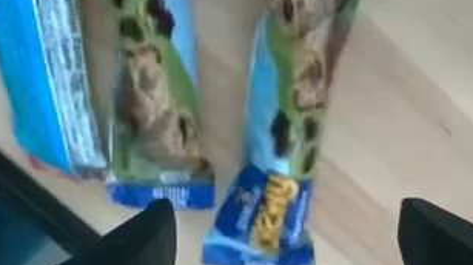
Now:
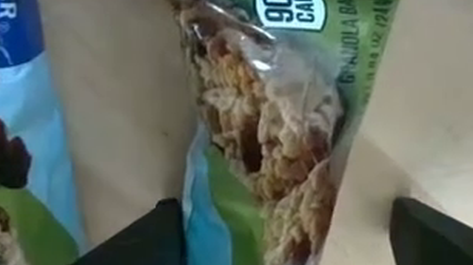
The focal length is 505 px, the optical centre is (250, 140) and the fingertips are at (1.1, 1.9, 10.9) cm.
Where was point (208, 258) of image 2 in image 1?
[264, 87]
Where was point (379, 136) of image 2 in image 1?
[382, 22]
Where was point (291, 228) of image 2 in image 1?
[310, 55]
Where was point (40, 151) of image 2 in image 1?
[179, 23]
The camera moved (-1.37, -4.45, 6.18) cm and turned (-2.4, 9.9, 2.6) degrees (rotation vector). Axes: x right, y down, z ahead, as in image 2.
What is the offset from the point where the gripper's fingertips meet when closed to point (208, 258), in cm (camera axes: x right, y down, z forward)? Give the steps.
Match in image 1: (264, 87)
Lens distortion: small
With the camera's turn undone = (264, 87) rotated by (2.4, -9.9, -2.6) degrees = (173, 66)
Shift in y = 66 − 258 = -192 px
Pixels from centre = 66 − 140 = -74 px
Depth = (focal length × move down − pixels from centre × move ahead) / shift = (505 × (-4.45) − (-74) × 6.18) / (-192) = (-2247.25 − (-457.32)) / (-192) = -1789.93 / (-192) = 9.3 cm
Right of the camera = (x − centre x) × depth / focal length = (208 − 250) × 9.3 / 505 = -0.8 cm
Down from the camera = (y − centre y) × depth / focal length = (258 − 140) × 9.3 / 505 = 2.2 cm
From the fingertips = (right, down, depth) − fingertips = (-0.8, 2.2, 9.3) − (1.1, 1.9, 10.9) = (-1.9, 0.3, -1.6) cm
Is that point where the fingertips would close? yes
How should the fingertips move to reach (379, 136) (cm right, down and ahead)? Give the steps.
Match in image 1: (382, 22)
Lens distortion: small
With the camera's turn undone = (382, 22) rotated by (2.4, -9.9, -2.6) degrees = (287, -1)
Shift in y = -1 − 136 = -137 px
Pixels from centre = -1 − 140 = -141 px
Depth = (focal length × move down − pixels from centre × move ahead) / shift = (505 × (-4.45) − (-141) × 6.18) / (-137) = (-2247.25 − (-871.38)) / (-137) = -1375.87 / (-137) = 10.0 cm
Right of the camera = (x − centre x) × depth / focal length = (379 − 250) × 10.0 / 505 = 2.6 cm
Down from the camera = (y − centre y) × depth / focal length = (136 − 140) × 10.0 / 505 = -0.1 cm
From the fingertips = (right, down, depth) − fingertips = (2.6, -0.1, 10.0) − (1.1, 1.9, 10.9) = (1.5, -2.0, -0.9) cm
Is that point where the fingertips would close? no
